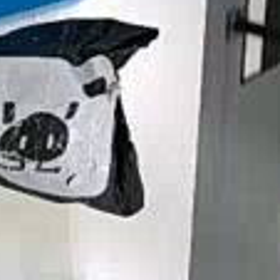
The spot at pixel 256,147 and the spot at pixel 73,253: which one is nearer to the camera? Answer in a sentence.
For the spot at pixel 256,147 versus the spot at pixel 73,253, closer to the camera is the spot at pixel 73,253.
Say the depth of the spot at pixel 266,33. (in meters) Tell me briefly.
The spot at pixel 266,33 sits 1.73m from the camera.
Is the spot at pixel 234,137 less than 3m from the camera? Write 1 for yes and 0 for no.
1
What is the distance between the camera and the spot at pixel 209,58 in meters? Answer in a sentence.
The estimated depth of the spot at pixel 209,58 from the camera is 1.80m.
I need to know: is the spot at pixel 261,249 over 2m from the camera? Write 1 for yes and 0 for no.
1
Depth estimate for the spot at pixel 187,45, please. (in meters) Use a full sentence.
The camera's distance to the spot at pixel 187,45 comes out to 0.48m.
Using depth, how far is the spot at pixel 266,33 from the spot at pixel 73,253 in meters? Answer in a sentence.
From the spot at pixel 266,33 to the spot at pixel 73,253 it is 1.42m.
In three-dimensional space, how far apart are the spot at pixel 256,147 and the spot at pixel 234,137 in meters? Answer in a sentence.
Measured in 3D, the distance from the spot at pixel 256,147 to the spot at pixel 234,137 is 0.21m.
